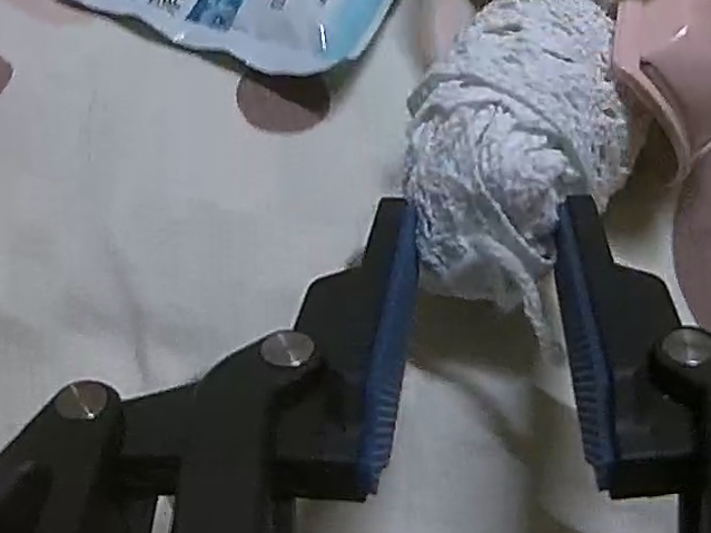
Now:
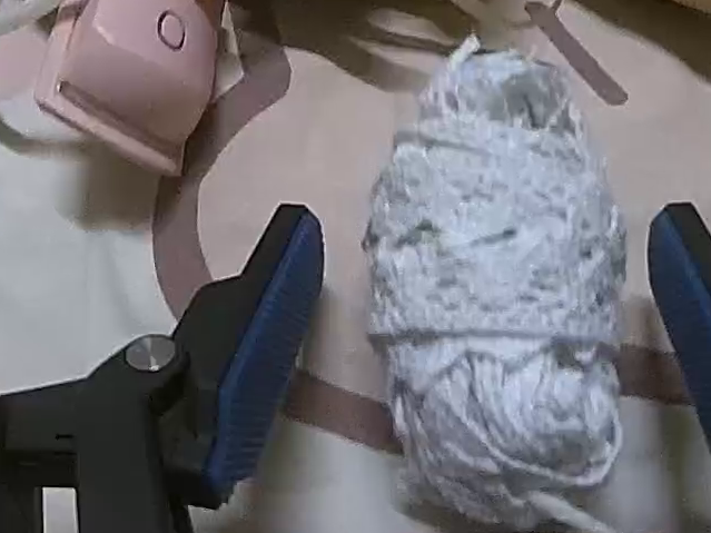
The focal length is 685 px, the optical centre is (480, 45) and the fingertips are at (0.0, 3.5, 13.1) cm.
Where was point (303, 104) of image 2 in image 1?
out of view
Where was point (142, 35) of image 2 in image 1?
out of view
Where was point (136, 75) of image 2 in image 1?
[706, 84]
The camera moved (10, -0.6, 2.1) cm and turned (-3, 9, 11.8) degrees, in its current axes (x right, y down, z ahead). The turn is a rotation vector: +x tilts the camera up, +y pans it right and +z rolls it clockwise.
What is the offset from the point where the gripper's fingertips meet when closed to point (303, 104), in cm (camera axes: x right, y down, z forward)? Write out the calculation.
In image 1: out of view, so can't triangulate
Depth: about 15.8 cm
Right of the camera = (x - centre x) * depth / focal length = (303 - 480) * 15.8 / 685 = -4.1 cm
Down from the camera = (y - centre y) * depth / focal length = (104 - 45) * 15.8 / 685 = 1.4 cm
Offset = (right, down, depth) - fingertips = (-4.1, 1.4, 15.8) - (0.0, 3.5, 13.1) = (-4.1, -2.1, 2.7) cm
Would the fingertips close on that exact spot? no
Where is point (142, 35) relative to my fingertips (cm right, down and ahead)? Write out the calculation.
In image 1: out of view, so can't triangulate
Depth: about 13.0 cm
Right of the camera: about -7.0 cm
Down from the camera: about -0.2 cm
Offset = (right, down, depth) - fingertips = (-7.0, -0.2, 13.0) - (0.0, 3.5, 13.1) = (-7.0, -3.7, -0.1) cm
Would the fingertips close on that exact spot? no
